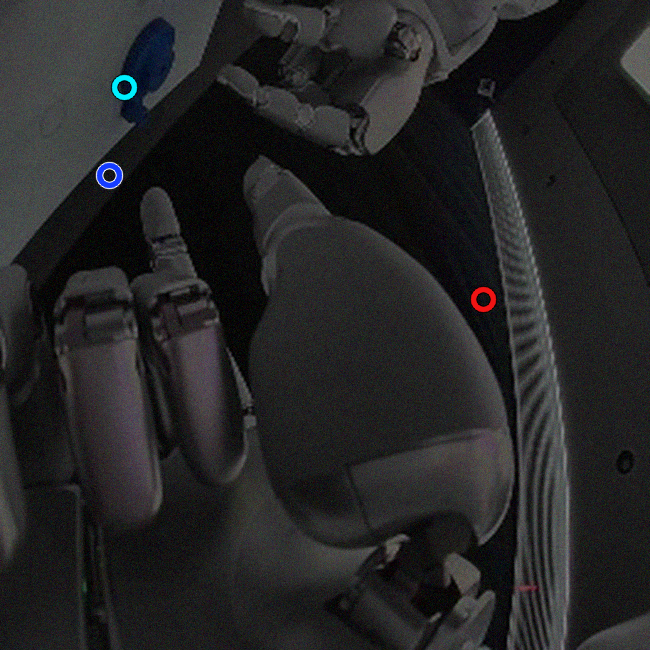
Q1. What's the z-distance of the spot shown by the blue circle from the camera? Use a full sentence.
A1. In camera coordinates, the spot shown by the blue circle has a depth of 283 millimeters.

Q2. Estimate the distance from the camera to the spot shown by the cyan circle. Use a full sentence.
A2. From the lens, the spot shown by the cyan circle is about 188 millimeters away.

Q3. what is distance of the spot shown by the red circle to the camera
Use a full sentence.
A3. Judging by eye, the spot shown by the red circle is 1546 millimeters from the camera.

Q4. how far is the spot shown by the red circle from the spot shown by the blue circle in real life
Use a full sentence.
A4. The real-world distance between the spot shown by the blue circle and the spot shown by the red circle is approximately 1617 millimeters.

